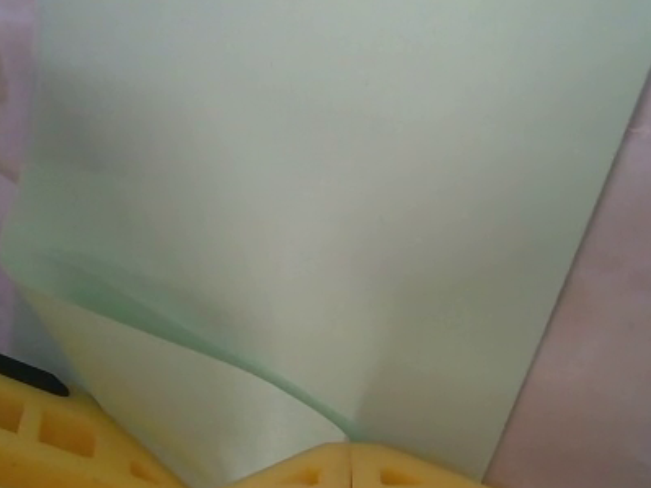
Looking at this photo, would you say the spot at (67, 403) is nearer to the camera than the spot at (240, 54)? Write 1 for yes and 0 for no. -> 0
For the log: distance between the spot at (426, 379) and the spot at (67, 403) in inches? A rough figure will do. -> 3 in
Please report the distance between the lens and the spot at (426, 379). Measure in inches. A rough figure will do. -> 3 in
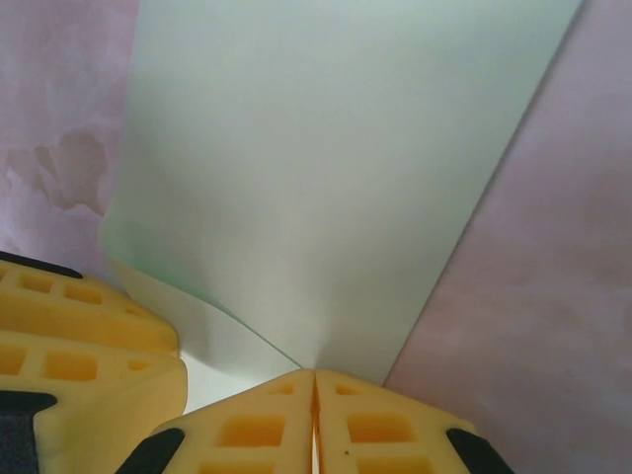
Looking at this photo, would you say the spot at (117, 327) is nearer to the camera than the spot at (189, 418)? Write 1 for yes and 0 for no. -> 0
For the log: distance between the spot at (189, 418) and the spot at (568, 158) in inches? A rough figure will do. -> 3 in
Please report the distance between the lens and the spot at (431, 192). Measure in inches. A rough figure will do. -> 3 in
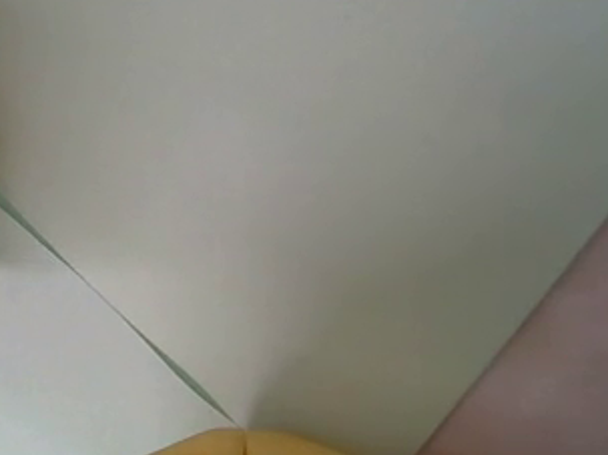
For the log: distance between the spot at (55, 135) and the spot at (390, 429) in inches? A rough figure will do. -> 2 in
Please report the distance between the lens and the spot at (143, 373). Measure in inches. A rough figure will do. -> 4 in
